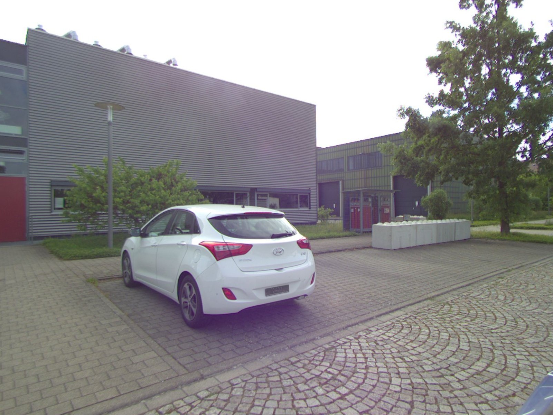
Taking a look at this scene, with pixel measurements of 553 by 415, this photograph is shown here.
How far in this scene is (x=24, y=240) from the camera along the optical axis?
14301mm

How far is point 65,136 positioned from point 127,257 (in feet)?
38.4

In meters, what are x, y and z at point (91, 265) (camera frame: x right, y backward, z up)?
(-4.27, -8.04, -1.28)

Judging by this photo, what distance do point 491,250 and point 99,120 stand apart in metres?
16.9

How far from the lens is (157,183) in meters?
11.6

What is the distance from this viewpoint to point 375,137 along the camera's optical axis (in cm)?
4443

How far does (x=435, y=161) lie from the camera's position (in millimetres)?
15997

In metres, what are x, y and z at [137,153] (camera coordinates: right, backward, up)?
(-6.85, -17.09, 2.57)

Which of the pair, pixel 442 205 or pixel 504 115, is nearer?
pixel 504 115

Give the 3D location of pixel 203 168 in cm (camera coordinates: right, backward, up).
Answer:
(-408, -1928, 210)

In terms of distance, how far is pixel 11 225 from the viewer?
553 inches

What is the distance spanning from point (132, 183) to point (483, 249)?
13159 mm

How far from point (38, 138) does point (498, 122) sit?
62.1 feet

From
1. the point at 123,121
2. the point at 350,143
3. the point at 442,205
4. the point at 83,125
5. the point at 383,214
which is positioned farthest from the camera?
the point at 350,143

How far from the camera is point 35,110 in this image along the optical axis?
14.6m

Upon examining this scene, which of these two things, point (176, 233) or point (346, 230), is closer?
point (176, 233)

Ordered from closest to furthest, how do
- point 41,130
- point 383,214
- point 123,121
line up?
point 41,130 < point 123,121 < point 383,214

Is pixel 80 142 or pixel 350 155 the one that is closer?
pixel 80 142

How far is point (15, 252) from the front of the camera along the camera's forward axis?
1043 centimetres

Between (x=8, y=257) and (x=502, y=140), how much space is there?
16.9 m

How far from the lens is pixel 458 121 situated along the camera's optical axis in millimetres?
14942

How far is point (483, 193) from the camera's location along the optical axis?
1667 cm

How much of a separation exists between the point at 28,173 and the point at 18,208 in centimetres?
145
